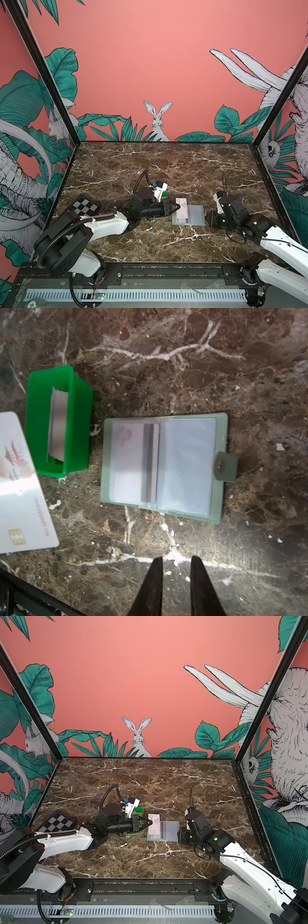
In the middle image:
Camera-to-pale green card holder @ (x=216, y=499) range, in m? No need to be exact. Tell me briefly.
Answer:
Approximately 0.17 m.
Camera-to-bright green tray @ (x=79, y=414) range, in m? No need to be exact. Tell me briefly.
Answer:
Approximately 0.23 m.
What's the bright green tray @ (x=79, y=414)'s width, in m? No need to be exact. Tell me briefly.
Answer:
0.10 m or so.
